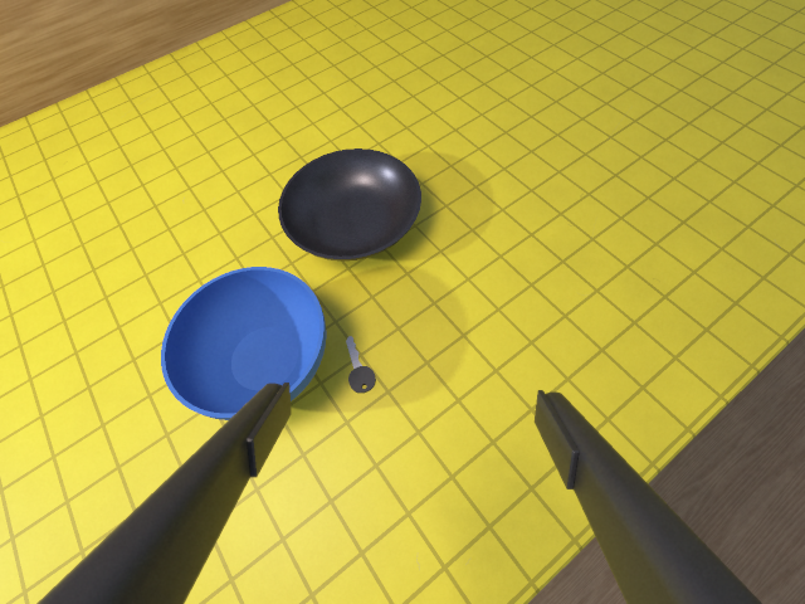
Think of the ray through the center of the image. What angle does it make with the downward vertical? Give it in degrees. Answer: 29
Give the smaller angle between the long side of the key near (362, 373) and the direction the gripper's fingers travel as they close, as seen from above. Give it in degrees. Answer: 79
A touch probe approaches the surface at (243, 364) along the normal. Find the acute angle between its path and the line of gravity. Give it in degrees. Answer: 0
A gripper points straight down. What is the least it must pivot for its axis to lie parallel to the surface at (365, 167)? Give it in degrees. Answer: 41
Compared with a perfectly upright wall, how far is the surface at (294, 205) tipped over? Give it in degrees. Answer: 39
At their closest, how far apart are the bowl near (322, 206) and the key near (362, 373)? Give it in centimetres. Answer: 6
